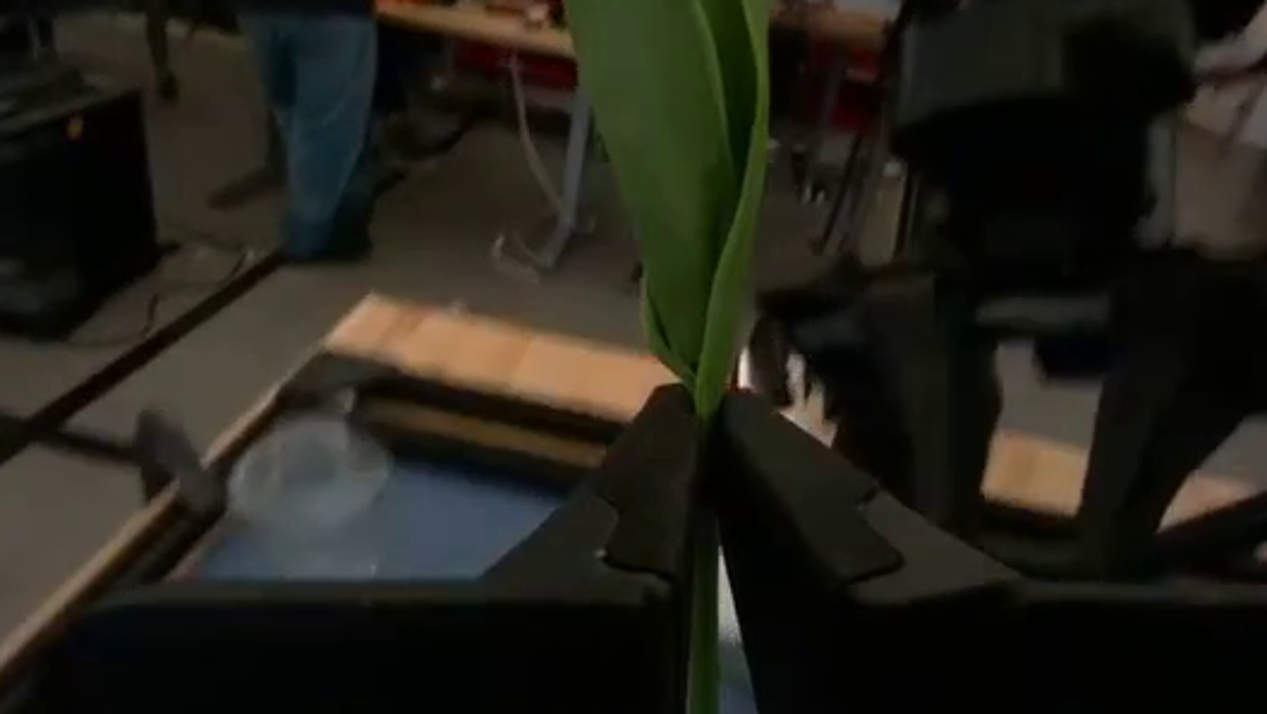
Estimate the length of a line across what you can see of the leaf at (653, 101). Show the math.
Real span ≈ 1.6 cm
Edge pixels: (596, 117), (719, 83)
Span in pixels = √((719 − 596)² + (117 − 83)²) = 128 px
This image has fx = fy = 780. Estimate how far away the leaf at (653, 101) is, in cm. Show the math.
Distance from the camera = focal length × real span / span in pixels = 780 × 1.6 / 128 = 9.8 cm
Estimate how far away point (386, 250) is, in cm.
257.5
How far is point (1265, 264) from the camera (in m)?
0.184
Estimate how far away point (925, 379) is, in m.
0.218
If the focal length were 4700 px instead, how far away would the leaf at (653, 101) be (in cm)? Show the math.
Distance from the camera = focal length × real span / span in pixels = 4700 × 1.6 / 128 = 58.8 cm
